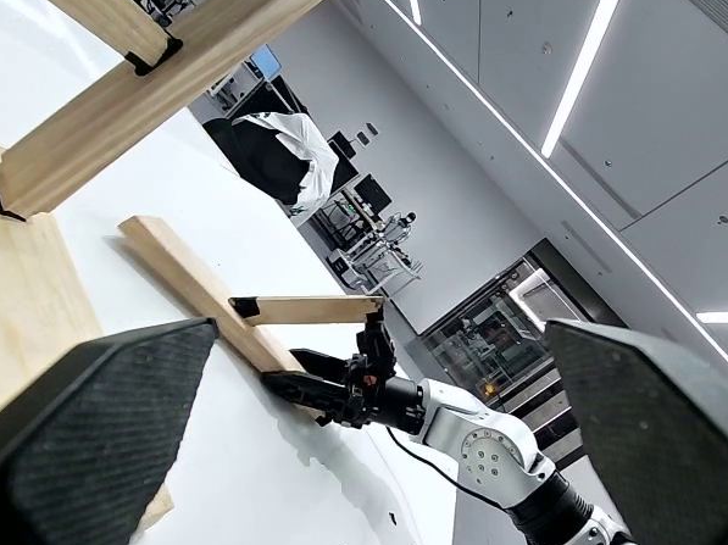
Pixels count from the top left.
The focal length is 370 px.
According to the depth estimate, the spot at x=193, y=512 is 18.8 centimeters from the camera.
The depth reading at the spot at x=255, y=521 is 21.4 centimeters.
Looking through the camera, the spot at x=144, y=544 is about 15.9 centimeters away.
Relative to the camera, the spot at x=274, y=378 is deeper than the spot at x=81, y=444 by 27.0 centimeters.
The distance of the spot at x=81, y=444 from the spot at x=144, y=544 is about 15.7 centimeters.
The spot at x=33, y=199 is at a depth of 20.4 centimeters.
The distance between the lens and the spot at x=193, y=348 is 8.1 centimeters.
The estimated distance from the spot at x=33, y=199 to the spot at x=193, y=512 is 18.5 centimeters.
